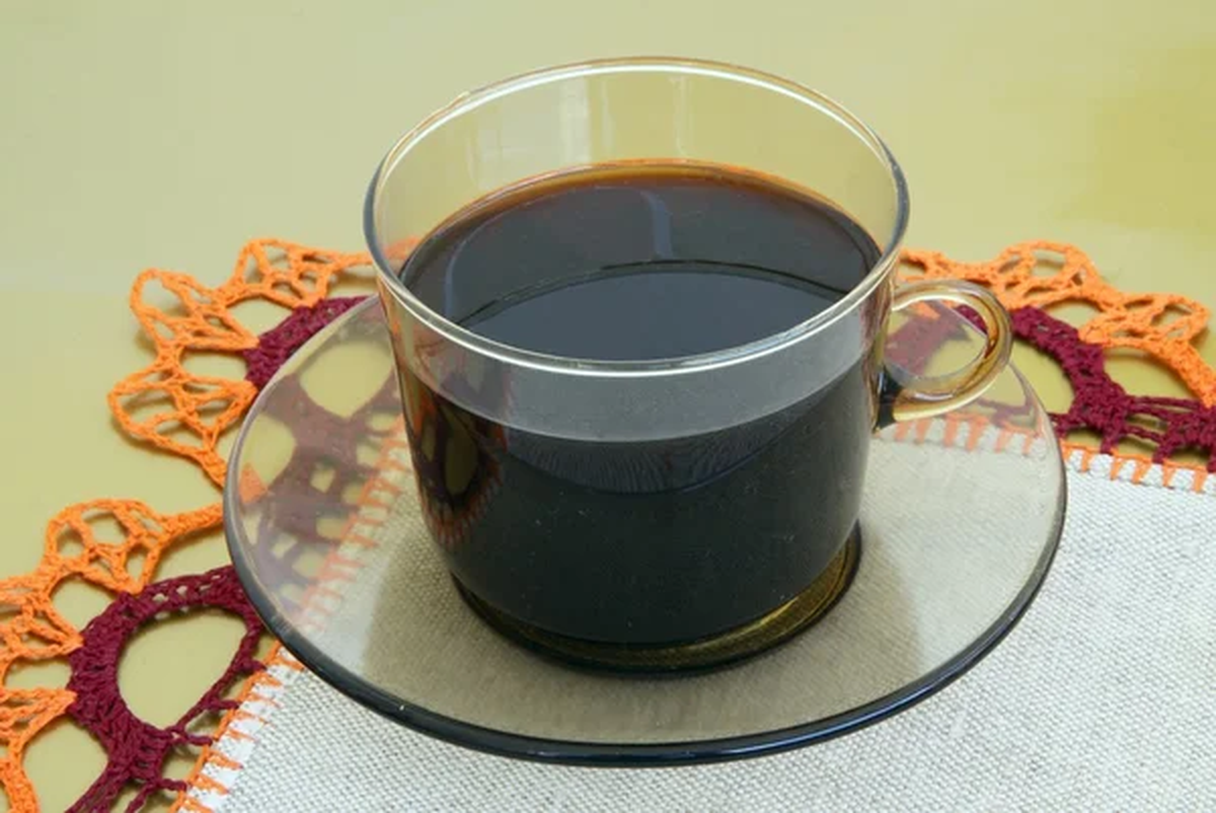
> width of the black coffee at <641, 493>? Use millimetres.
75
> width of the cup handle at <957, 382>? Use millimetres.
21
> width of the glass cup at <663, 436>? Use millimetres.
95
> What's the distance from my viewpoint to the glass saucer at <542, 708>? Use millimetres.
367
> When you look at this picture and think about how far things are from the camera, which would you say is nearer, the cup rim at <635, 365> or the cup handle at <957, 382>?
cup rim
> Figure out the length of the cup rim at <635, 365>. Use millimetres.
81
> I want to know how far the glass cup at <663, 436> is from the camera. Use millimetres.
346
> Please compute the straight-line distance between the black coffee at <641, 493> and the cup rim at <635, 365>. Use millimetres.
26
